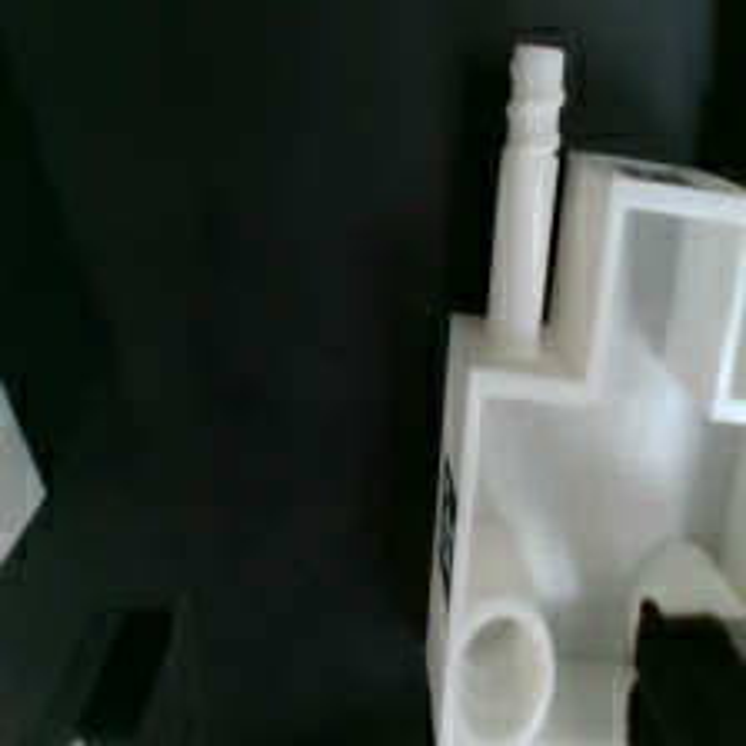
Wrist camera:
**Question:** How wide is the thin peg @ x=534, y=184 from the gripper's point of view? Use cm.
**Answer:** 1.5

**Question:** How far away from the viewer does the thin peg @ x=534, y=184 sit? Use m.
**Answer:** 0.138

